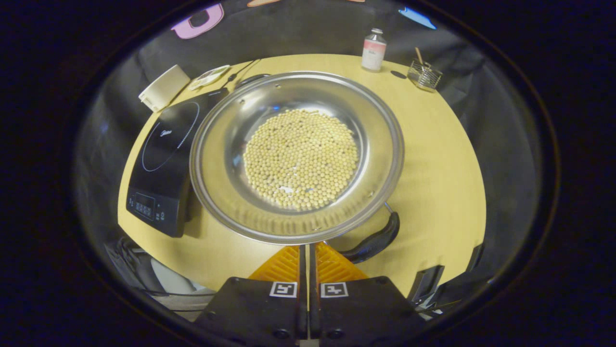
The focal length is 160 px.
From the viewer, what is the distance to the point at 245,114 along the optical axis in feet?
0.668

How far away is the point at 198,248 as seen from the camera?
0.174 m

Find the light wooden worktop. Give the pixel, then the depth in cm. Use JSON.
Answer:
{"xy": [433, 159], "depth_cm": 20.8}

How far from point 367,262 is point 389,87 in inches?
16.48

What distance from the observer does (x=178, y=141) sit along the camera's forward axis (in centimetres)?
19.4

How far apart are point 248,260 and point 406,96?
0.489 m

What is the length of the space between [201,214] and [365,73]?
517mm

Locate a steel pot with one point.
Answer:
(298, 154)

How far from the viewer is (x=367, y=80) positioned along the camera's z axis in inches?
11.70

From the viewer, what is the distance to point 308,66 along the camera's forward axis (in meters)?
0.333

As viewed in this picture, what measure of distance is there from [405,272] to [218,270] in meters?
0.269

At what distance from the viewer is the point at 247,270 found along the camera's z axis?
0.536ft

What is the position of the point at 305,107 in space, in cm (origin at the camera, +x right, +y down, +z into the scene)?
(-0.5, -12.3, 21.9)

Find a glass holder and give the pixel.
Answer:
(425, 75)

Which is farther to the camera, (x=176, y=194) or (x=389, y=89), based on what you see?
(x=389, y=89)

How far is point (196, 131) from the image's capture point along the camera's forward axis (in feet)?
0.650

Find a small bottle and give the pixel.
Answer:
(374, 50)

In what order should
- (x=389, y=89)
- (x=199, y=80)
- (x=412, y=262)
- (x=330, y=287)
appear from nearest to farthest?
(x=330, y=287) < (x=412, y=262) < (x=389, y=89) < (x=199, y=80)

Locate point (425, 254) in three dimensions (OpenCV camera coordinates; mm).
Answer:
(172, 129, 151)

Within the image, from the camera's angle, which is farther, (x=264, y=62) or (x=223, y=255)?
(x=264, y=62)

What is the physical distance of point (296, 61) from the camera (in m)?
0.355

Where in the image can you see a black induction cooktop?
(164,159)
